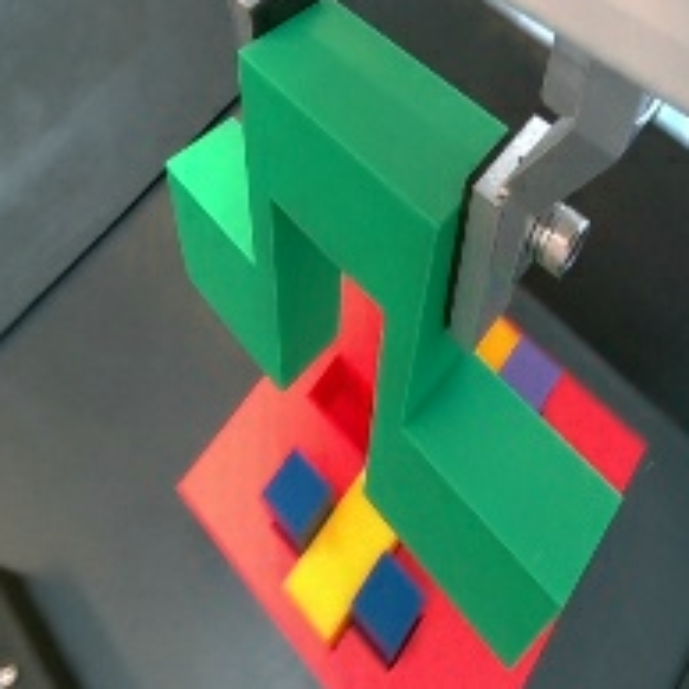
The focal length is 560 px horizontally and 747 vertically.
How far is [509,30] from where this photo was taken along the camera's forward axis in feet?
1.265

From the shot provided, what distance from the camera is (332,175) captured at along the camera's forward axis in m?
0.126

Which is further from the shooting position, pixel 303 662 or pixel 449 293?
pixel 303 662

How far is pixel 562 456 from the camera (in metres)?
0.149

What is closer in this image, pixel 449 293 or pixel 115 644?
pixel 449 293

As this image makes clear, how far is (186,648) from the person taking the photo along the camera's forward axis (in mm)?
399

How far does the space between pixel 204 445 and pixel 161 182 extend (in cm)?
21.4

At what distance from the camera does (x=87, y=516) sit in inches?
17.13

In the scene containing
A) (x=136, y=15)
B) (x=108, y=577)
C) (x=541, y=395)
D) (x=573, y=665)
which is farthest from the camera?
(x=136, y=15)

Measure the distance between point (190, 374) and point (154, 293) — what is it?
74 millimetres

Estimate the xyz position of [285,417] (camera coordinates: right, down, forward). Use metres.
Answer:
(-0.042, 0.039, 0.398)

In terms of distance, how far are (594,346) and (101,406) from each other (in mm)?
414

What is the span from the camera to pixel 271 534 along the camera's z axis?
37.0 cm

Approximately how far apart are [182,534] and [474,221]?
1.224ft

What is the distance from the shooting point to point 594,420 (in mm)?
385

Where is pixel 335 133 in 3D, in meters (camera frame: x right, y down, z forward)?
(-0.002, -0.035, 0.121)

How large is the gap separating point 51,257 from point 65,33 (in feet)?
0.498

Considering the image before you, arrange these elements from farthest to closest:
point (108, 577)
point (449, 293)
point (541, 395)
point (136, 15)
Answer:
point (136, 15) > point (108, 577) > point (541, 395) > point (449, 293)

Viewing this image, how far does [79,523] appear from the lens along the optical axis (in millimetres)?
433

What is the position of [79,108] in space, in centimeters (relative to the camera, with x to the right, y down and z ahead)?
(-24.3, -16.3, 50.3)

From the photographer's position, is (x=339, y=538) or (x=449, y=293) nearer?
(x=449, y=293)

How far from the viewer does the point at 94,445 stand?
0.455 metres
